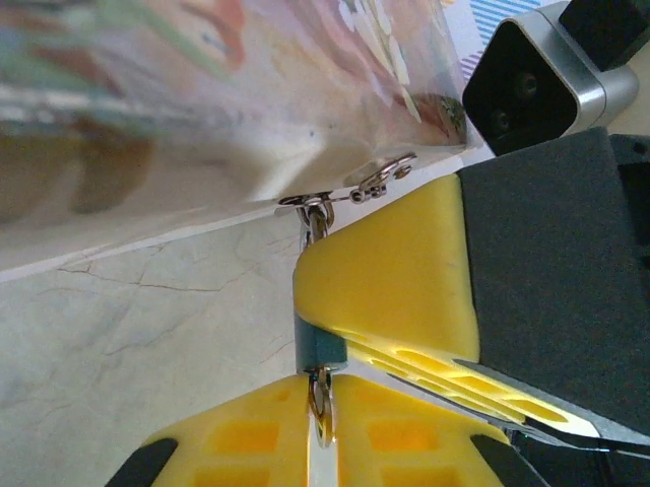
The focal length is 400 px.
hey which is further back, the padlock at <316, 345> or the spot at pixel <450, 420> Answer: The padlock at <316, 345> is the more distant one.
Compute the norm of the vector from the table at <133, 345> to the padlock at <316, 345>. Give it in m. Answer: My estimate is 0.053 m.
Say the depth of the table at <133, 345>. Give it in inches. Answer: Its depth is about 4.2 in.
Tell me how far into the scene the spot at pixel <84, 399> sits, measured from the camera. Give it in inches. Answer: Its depth is about 3.7 in.
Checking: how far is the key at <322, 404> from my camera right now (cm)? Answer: Around 9.0 cm.
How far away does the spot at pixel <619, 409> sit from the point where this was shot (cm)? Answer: Its depth is about 5.7 cm.
